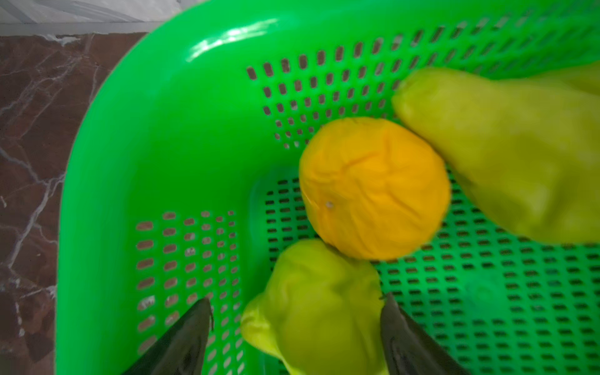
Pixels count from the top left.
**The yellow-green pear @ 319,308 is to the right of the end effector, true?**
yes

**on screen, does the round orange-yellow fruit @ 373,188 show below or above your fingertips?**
above

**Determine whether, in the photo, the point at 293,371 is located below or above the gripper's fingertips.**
below

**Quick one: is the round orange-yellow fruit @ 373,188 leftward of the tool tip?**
no

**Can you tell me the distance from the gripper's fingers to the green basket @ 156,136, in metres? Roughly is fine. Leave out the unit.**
0.09

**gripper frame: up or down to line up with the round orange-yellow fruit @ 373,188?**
up

